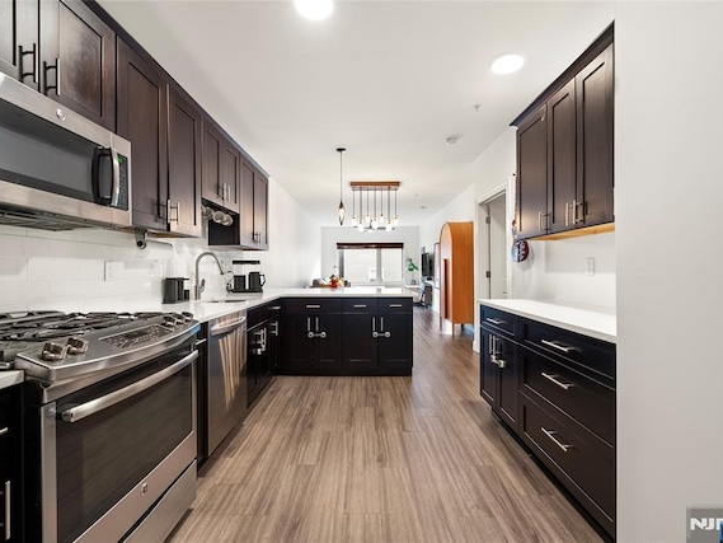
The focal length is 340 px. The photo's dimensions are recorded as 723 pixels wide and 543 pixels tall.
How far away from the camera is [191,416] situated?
1712mm

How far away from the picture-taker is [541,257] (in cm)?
313

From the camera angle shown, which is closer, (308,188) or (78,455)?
(78,455)

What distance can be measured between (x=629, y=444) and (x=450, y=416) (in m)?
1.79

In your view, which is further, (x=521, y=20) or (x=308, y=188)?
(x=308, y=188)

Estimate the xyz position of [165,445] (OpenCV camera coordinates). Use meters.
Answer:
(-0.85, 0.76, 1.46)

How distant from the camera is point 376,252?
11.5m

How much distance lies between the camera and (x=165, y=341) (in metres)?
1.40

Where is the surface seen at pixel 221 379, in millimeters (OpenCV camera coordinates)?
(-911, 703, 2198)

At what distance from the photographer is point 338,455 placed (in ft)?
7.07

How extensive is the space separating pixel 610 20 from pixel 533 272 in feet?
6.54

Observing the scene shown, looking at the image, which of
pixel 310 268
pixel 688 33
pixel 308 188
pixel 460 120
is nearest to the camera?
pixel 688 33

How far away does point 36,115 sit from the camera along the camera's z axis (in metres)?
1.22

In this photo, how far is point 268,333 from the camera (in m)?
3.42

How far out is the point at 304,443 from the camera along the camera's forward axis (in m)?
2.32

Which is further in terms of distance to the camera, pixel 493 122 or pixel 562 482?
pixel 493 122

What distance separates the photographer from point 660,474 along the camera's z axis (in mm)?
942

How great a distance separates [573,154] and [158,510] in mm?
2808

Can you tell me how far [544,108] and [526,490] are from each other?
2.44 metres

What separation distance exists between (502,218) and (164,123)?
410 centimetres

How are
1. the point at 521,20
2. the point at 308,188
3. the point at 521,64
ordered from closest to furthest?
the point at 521,20
the point at 521,64
the point at 308,188

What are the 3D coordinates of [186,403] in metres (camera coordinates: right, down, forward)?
(-0.86, 0.65, 1.66)

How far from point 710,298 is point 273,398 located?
307 cm
